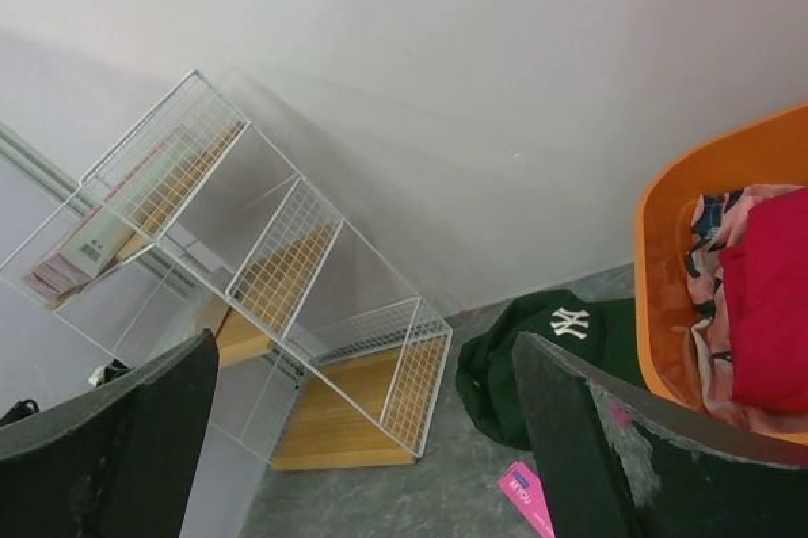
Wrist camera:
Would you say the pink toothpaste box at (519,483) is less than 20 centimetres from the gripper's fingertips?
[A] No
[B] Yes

[A]

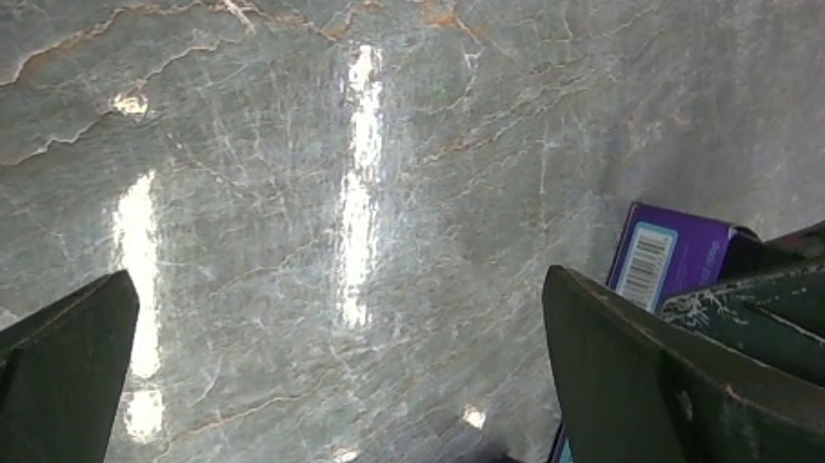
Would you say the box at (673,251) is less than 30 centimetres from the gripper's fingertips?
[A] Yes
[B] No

[A]

